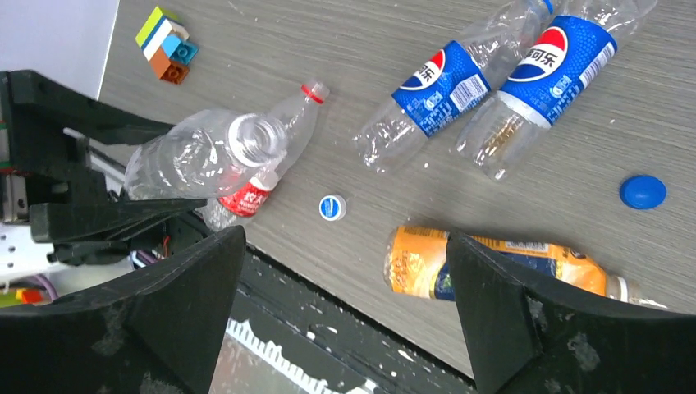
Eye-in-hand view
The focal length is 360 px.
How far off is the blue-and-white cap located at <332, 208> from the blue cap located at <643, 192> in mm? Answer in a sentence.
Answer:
They're about 298mm apart.
